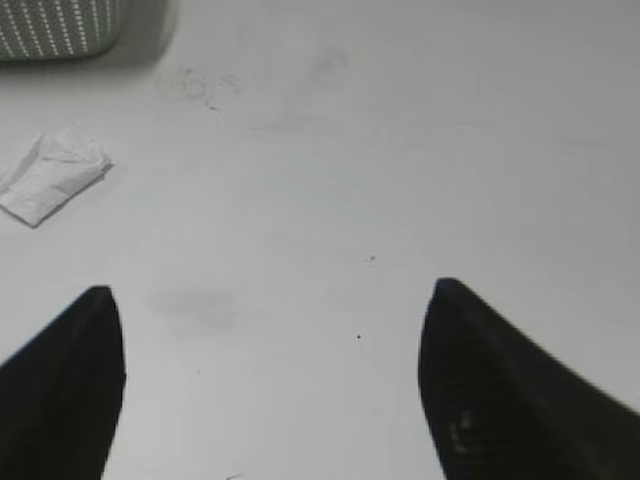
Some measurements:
Given the surface at (92, 319) and the surface at (195, 379), the farther one from the lens is the surface at (195, 379).
As the crow flies, the surface at (195, 379) to the surface at (237, 418) is 3 centimetres.
The camera is separated from the surface at (636, 472) by 7 centimetres.
The z-distance from the camera to the surface at (344, 66) is 49 centimetres.
Of the surface at (487, 266) and the surface at (237, 418), the more distant from the viewpoint is the surface at (487, 266).
The distance from the camera to the surface at (274, 210) is 41 centimetres.
